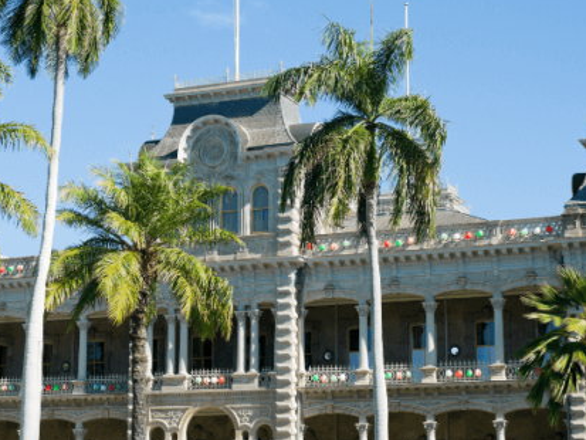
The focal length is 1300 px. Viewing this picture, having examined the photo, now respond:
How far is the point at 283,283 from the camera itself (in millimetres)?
48612

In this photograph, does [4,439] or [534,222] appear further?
[4,439]

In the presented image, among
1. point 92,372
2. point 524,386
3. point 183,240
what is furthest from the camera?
point 92,372

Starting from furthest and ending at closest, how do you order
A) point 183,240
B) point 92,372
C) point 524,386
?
point 92,372 → point 524,386 → point 183,240

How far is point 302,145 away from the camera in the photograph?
3531 centimetres

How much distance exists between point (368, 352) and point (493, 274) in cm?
547

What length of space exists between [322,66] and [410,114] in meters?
2.67

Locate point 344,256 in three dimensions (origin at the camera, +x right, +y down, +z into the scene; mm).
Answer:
(1850, 1316, 47862)

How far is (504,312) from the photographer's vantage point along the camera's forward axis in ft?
160

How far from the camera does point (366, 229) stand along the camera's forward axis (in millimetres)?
35565

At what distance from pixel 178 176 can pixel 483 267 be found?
46.0 feet

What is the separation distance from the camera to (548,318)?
35.3 meters

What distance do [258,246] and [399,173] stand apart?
50.8ft

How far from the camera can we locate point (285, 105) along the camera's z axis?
51082mm

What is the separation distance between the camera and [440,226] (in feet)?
161

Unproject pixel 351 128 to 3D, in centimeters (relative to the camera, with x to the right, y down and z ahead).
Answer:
(153, -242, 3458)

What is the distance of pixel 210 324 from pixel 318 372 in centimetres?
1168

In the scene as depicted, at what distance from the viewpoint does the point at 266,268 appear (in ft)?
161

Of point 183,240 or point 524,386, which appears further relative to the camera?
point 524,386

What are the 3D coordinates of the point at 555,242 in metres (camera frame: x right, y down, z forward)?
(8.95, 0.74, 45.21)

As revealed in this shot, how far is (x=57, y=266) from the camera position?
35.5 metres

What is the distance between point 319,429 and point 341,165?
18354mm

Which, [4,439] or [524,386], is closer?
[524,386]
